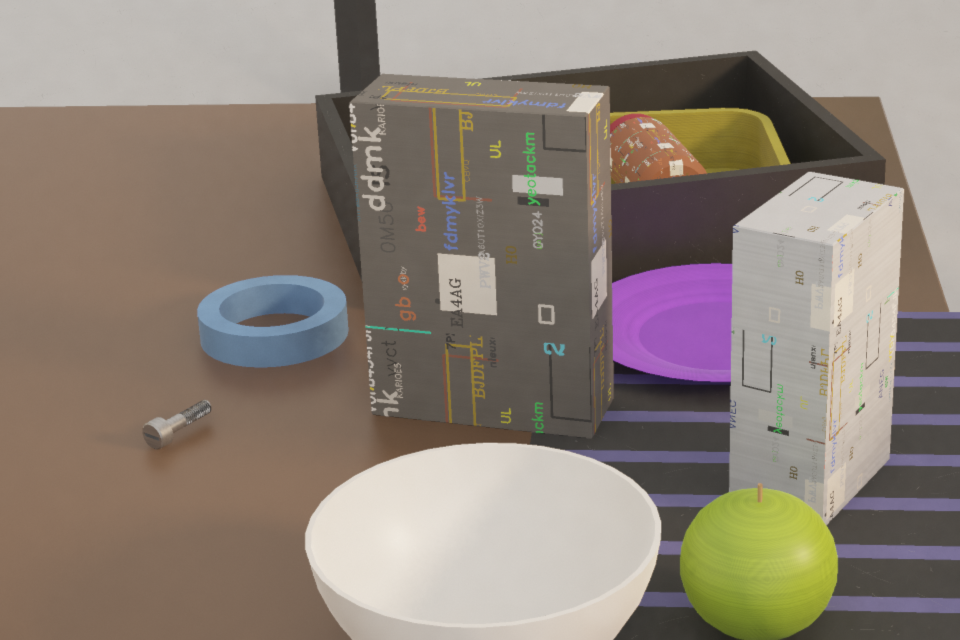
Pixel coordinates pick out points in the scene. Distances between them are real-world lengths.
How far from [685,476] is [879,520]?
124mm

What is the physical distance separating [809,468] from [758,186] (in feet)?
1.283

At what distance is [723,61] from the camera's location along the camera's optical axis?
1726 millimetres

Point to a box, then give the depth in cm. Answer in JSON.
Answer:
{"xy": [486, 251], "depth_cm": 120.9}

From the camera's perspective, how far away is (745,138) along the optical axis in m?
1.649

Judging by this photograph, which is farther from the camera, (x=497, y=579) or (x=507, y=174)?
(x=507, y=174)

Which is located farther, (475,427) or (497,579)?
(475,427)

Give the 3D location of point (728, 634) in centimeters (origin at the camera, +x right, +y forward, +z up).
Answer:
(13.1, 102.0, -16.6)

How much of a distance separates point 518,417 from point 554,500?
178mm

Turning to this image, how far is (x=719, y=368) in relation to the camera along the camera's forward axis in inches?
51.94

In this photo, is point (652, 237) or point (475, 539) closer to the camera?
point (475, 539)

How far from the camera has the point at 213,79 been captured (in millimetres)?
4296

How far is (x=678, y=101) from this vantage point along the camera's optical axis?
1733mm

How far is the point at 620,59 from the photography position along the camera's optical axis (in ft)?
14.130

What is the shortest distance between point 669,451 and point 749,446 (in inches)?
3.78

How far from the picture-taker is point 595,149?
118.2 centimetres

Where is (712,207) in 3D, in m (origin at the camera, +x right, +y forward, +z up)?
(0.175, 1.461, 0.085)

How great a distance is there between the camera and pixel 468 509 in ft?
3.572
